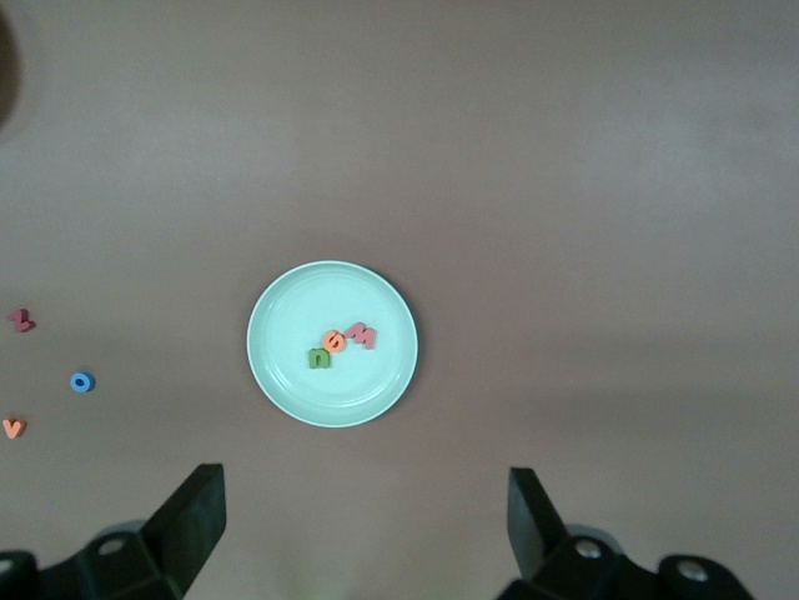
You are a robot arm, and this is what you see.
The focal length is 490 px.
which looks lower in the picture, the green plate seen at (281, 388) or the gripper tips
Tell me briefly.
In the picture, the gripper tips appear lower than the green plate seen at (281, 388).
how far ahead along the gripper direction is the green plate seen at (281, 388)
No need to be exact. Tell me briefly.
42 centimetres along the approach axis.
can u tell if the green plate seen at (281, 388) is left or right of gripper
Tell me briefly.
Should be left.
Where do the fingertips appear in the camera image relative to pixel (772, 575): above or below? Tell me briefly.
The fingertips appear above pixel (772, 575) in the camera image.
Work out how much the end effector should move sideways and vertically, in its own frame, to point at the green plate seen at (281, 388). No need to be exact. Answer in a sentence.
Shift 13 centimetres left and 9 centimetres down.
